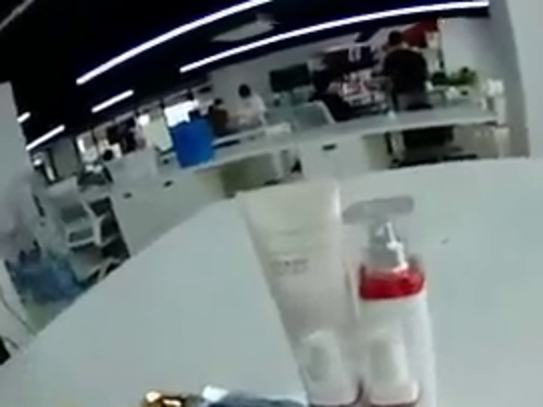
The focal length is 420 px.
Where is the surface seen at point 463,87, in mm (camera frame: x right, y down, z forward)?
(2327, -1594, 4808)

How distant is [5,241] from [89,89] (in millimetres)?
2648

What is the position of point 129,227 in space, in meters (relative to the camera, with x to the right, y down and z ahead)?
(-1.113, 0.144, 3.166)

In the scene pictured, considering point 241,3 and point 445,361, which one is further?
point 241,3

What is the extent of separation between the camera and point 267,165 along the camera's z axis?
4062 mm

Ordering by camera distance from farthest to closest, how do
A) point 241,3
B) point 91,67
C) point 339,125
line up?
point 91,67 > point 241,3 > point 339,125

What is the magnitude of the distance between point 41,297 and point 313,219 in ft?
12.79

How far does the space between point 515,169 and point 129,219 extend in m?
2.82

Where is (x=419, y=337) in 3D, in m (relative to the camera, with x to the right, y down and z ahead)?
(0.083, 0.074, 0.217)

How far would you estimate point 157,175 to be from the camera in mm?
3171

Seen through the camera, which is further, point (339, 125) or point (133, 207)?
point (339, 125)

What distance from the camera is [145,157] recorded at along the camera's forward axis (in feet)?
10.80

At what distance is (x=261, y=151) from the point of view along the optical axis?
9.390 ft

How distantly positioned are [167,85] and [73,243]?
3.07 m

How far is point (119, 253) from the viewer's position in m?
3.60

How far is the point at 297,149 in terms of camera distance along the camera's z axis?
2.57 m

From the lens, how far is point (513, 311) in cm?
35.6

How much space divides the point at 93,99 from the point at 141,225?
3.47 m

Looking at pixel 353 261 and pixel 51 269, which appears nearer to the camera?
pixel 353 261

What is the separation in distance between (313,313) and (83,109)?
6292 mm

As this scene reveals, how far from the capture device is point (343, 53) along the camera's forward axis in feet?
16.03

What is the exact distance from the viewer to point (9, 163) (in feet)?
13.30

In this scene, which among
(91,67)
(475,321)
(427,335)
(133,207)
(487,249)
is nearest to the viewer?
(427,335)
